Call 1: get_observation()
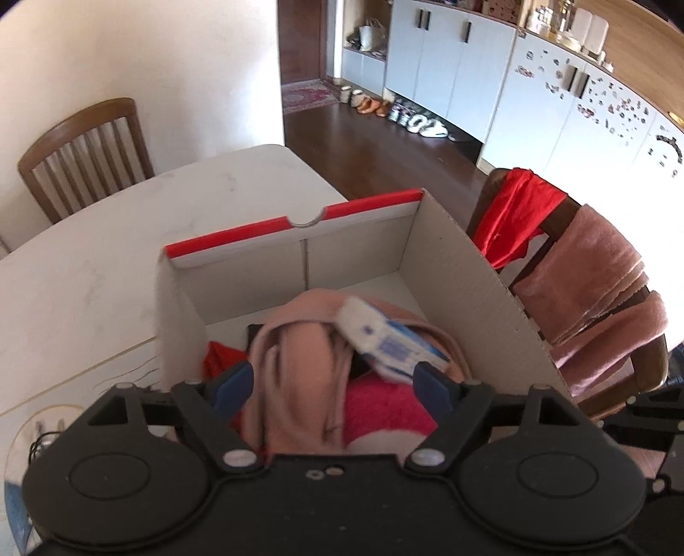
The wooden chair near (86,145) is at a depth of 70 cm.
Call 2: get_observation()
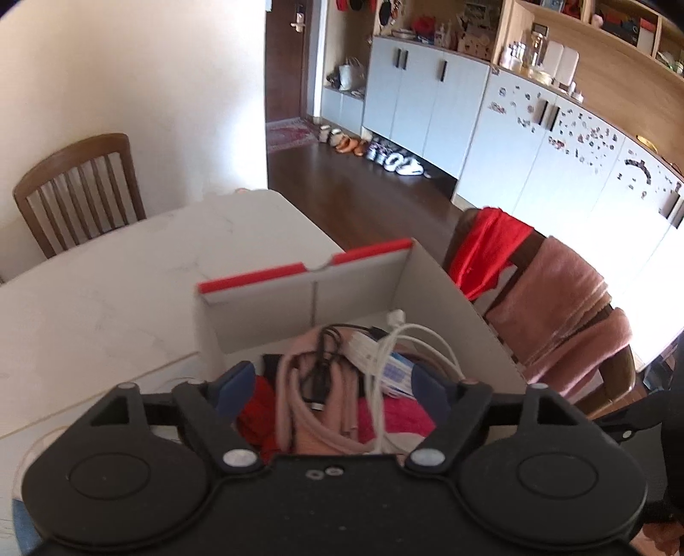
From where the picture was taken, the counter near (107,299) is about 34 cm away.
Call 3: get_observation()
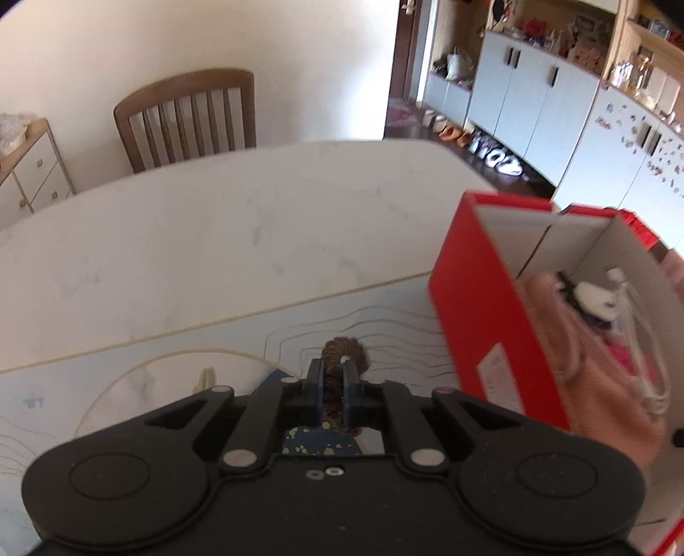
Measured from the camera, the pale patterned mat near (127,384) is 21 cm away.
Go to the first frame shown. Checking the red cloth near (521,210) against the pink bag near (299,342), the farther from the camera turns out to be the red cloth.
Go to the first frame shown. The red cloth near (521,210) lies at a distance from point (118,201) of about 62 cm.
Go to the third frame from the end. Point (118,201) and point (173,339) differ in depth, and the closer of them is point (173,339).
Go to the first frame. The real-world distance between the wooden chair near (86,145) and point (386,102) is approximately 215 cm.
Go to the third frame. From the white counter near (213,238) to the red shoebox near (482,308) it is 26 cm.
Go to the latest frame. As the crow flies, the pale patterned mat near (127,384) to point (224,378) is 8 cm.
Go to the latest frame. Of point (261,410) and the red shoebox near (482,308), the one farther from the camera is the red shoebox near (482,308).
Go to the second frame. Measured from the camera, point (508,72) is 119 cm away.
